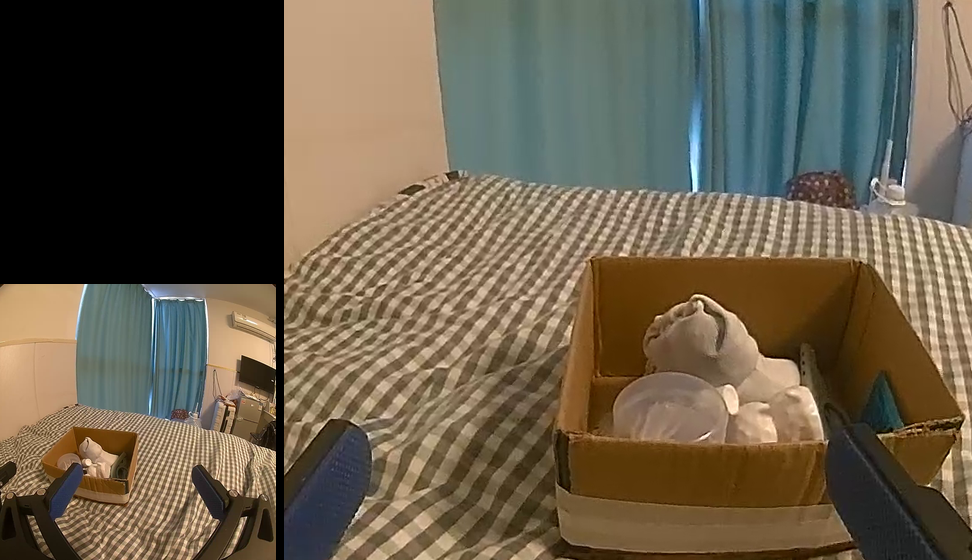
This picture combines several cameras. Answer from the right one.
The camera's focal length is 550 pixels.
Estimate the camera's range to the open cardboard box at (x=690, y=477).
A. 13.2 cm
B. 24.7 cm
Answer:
B. 24.7 cm
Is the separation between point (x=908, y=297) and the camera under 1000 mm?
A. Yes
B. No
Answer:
A. Yes
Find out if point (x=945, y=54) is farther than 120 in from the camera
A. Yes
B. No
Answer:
B. No
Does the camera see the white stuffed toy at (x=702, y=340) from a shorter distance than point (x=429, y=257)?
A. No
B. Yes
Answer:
B. Yes
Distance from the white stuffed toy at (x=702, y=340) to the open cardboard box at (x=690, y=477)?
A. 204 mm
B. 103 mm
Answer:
B. 103 mm
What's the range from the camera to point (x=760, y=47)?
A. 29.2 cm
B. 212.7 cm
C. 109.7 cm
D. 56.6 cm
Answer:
B. 212.7 cm
